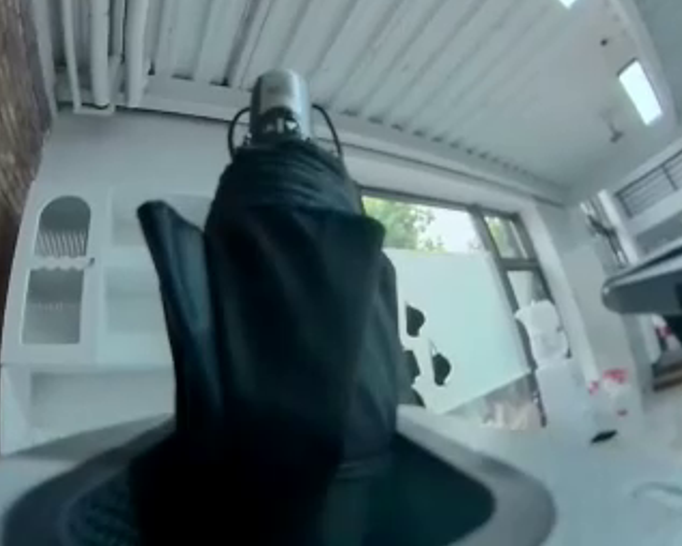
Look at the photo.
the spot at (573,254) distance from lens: 131.4 inches
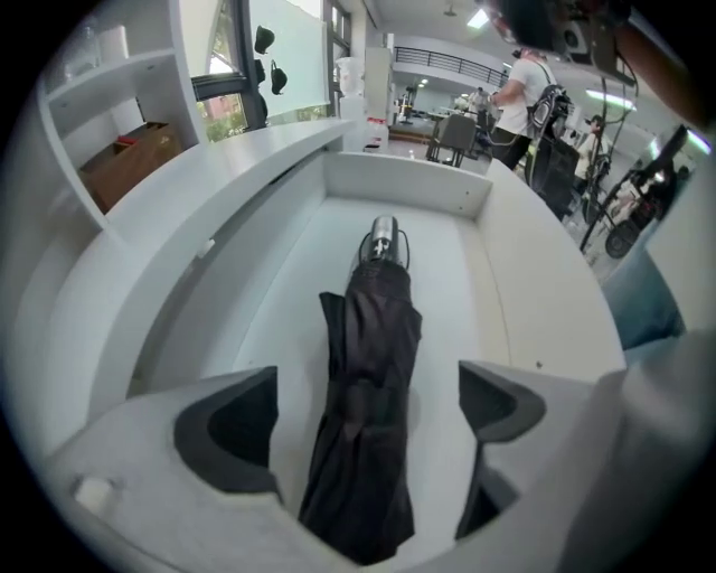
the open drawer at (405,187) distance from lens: 9.8 inches
